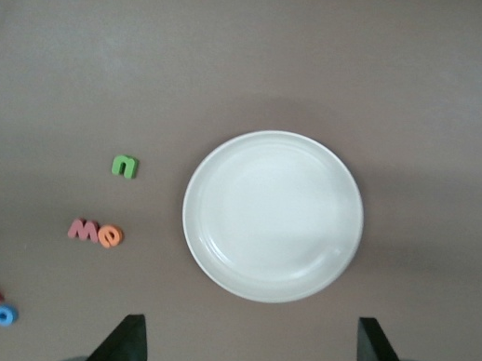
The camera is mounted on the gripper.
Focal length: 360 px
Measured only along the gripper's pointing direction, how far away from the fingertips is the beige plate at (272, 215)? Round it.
About 26 cm, forward only.
